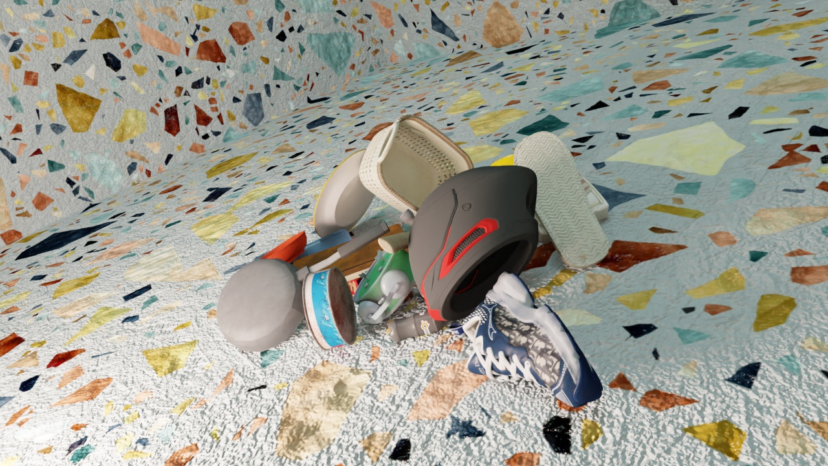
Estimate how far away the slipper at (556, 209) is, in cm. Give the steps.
Opposite edges: (542, 131), (590, 266)
Real span across the line of sight ≈ 24.8 cm
Span in pixels = √((590 − 542)² + (266 − 131)²) = 143 px
Focal length ≈ 590 px
Depth = focal length × real span ÷ span in pixels = 590 × 24.8 ÷ 143 = 102.3 cm
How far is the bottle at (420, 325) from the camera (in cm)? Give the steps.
Opposite edges: (390, 336), (446, 321)
Real span across the line of sight ≈ 9.1 cm
Span in pixels = √((446 − 390)² + (336 − 321)²) = 58 px
Depth = focal length × real span ÷ span in pixels = 590 × 9.1 ÷ 58 = 92.6 cm
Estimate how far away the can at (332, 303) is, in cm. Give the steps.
Opposite edges: (321, 270), (339, 346)
Real span across the line of sight ≈ 12.7 cm
Span in pixels = √((339 − 321)² + (346 − 270)²) = 78 px
Depth = focal length × real span ÷ span in pixels = 590 × 12.7 ÷ 78 = 96.1 cm
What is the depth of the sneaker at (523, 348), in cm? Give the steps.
Opposite edges: (487, 293), (595, 400)
Real span across the line of sight ≈ 19.8 cm
Span in pixels = √((595 − 487)² + (400 − 293)²) = 152 px
Depth = focal length × real span ÷ span in pixels = 590 × 19.8 ÷ 152 = 76.9 cm
